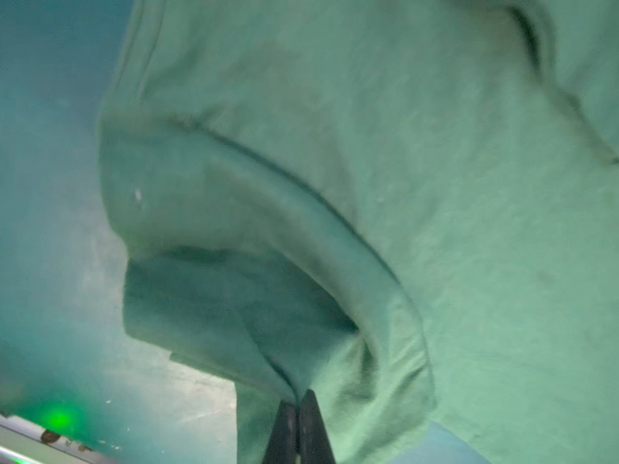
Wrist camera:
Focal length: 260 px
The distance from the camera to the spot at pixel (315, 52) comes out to 0.111 metres.
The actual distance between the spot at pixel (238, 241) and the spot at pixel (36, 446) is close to 0.147 metres.
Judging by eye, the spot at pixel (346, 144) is 0.123 metres from the camera.
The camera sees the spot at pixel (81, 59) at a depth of 0.096 metres.
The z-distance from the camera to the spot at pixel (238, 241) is 0.120 metres.
